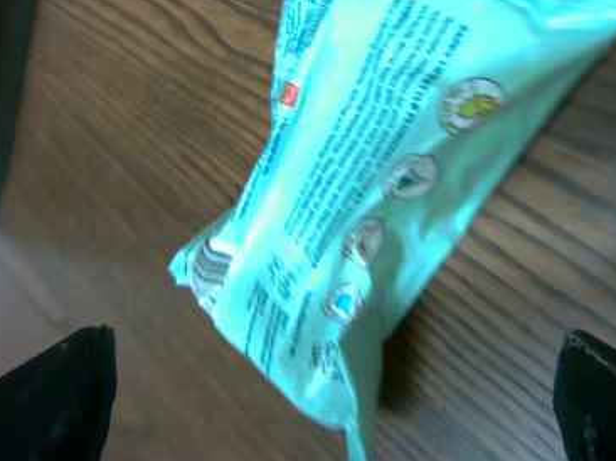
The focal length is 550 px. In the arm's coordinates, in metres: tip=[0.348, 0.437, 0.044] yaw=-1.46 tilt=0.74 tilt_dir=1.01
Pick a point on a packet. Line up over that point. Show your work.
Packet: at (445, 34)
Where the gripper would land: (455, 299)
Offset right in the picture: about 0.008 m
Offset up in the picture: about 0.062 m
Picture right, in the arm's axes = (cos(yaw), sin(yaw)) = (cos(-1.46), sin(-1.46)) = (0.111, -0.994)
Picture up, in the arm's axes = (-sin(yaw), cos(yaw)) = (0.994, 0.111)
Move = offset right * picture right + offset up * picture up = 0.008 * (0.111, -0.994) + 0.062 * (0.994, 0.111) = (0.063, -0.001) m
Target = tip + move = (0.348, 0.437) + (0.063, -0.001) = (0.411, 0.436) m
Distance to move = sqrt(0.063^2 + (-0.001)^2) = 0.063 m
Lined up before moving (within 0.02 m)? 0.063 >= 0.02, so no
